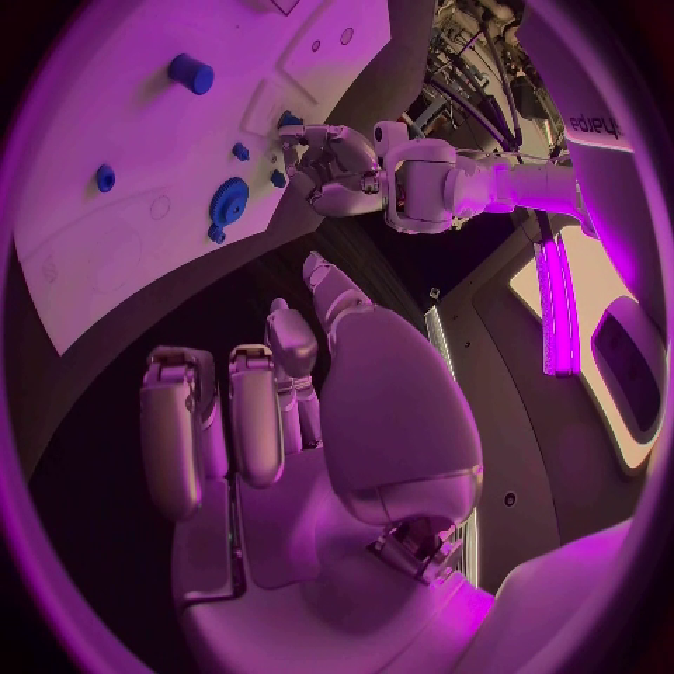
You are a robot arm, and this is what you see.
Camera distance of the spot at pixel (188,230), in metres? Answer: 0.182 metres
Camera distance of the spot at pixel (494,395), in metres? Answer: 1.160 metres
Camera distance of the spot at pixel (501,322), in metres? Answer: 1.457 metres
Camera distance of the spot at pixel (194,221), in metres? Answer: 0.180 metres
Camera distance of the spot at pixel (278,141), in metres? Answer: 0.201 metres
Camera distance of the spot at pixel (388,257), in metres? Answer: 2.399 metres
